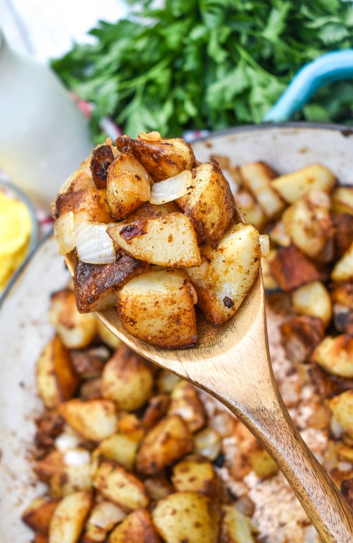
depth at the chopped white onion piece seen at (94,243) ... 0.189 m.
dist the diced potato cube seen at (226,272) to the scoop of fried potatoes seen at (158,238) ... 0.024 m.
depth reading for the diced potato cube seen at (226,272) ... 0.193 m.
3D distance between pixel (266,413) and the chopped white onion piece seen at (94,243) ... 0.070 m.
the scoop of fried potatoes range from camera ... 0.183 m.
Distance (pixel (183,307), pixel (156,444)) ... 0.076 m.
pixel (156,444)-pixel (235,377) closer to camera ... Pixel (235,377).
